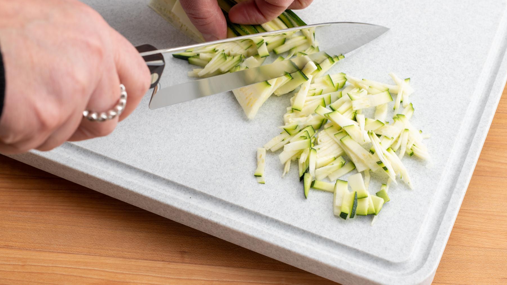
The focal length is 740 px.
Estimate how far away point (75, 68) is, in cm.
34.3
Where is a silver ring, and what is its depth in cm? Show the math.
Position in the image: (110, 112)
Opposite edges: (88, 120), (126, 99)
Apparent size = sqrt((126 - 88)^2 + (120 - 99)^2) = 43 px
Real size: about 2.2 cm
Depth = focal length * real size / apparent size = 740 * 2.2 / 43 = 37.9 cm
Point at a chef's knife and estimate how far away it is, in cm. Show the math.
Position in the image: (249, 76)
Opposite edges: (151, 84), (388, 29)
Apparent size = sqrt((388 - 151)^2 + (84 - 29)^2) = 243 px
Real size: about 16.3 cm
Depth = focal length * real size / apparent size = 740 * 16.3 / 243 = 49.6 cm
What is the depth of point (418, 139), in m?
0.48
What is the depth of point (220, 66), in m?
0.49
